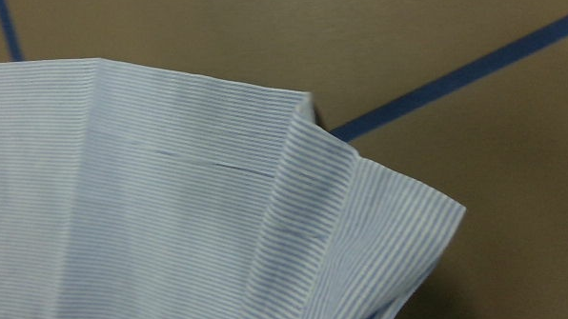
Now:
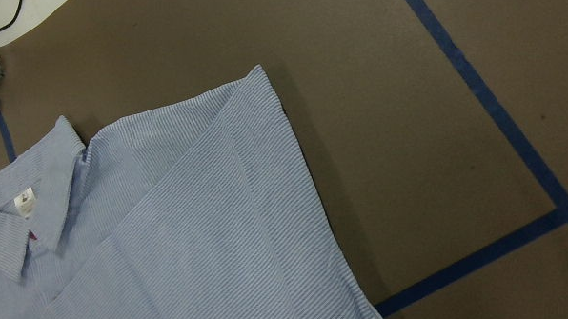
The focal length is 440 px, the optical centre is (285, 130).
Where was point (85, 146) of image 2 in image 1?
out of view
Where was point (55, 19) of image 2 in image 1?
out of view
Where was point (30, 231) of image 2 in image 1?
out of view
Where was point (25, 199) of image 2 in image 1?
out of view
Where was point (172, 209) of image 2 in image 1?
out of view
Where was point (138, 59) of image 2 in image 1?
out of view
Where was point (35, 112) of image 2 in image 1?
out of view
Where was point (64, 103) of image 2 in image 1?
out of view
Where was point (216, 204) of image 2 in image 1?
out of view
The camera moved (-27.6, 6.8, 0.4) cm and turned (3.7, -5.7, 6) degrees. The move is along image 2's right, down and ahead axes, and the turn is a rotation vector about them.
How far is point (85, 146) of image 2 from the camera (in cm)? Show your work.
In image 1: out of view, so can't triangulate
Estimated depth ≈ 42.2 cm
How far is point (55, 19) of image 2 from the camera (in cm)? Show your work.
In image 1: out of view, so can't triangulate
Estimated depth ≈ 46.1 cm
